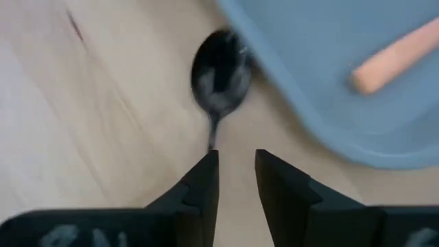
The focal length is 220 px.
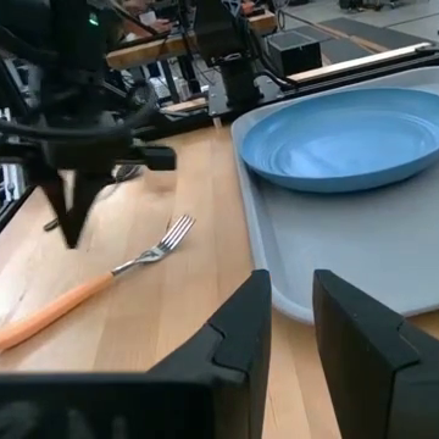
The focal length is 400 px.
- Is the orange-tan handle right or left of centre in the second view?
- Left.
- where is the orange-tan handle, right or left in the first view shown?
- Right.
